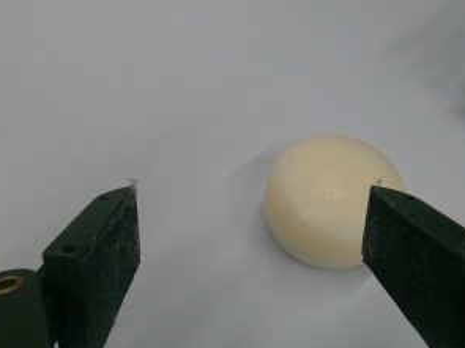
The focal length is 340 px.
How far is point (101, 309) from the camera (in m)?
0.075
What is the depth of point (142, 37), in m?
0.274
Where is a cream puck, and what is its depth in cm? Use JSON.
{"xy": [331, 196], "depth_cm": 15.3}
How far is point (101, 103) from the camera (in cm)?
23.0
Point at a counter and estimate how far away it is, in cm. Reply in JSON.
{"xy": [78, 95], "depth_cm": 23.2}
